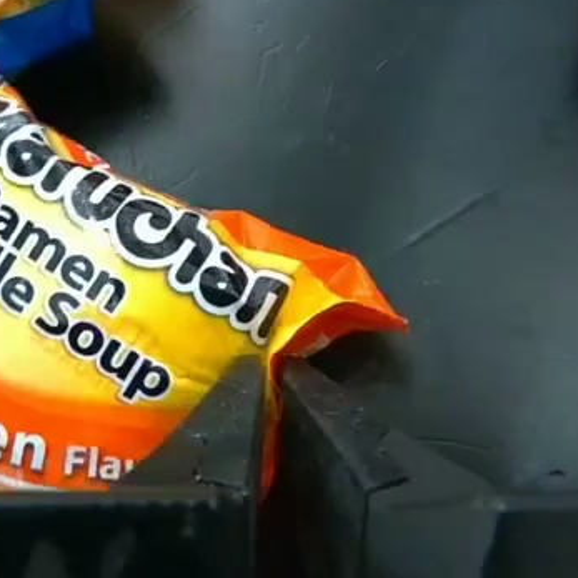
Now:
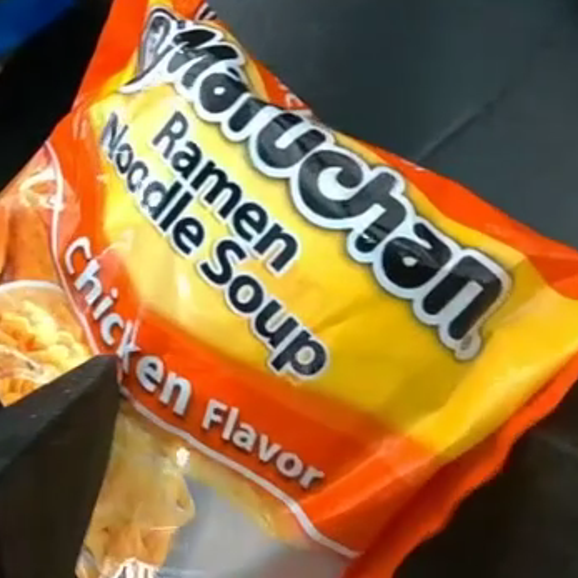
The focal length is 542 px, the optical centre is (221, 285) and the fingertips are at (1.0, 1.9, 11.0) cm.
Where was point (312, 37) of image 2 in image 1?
[322, 106]
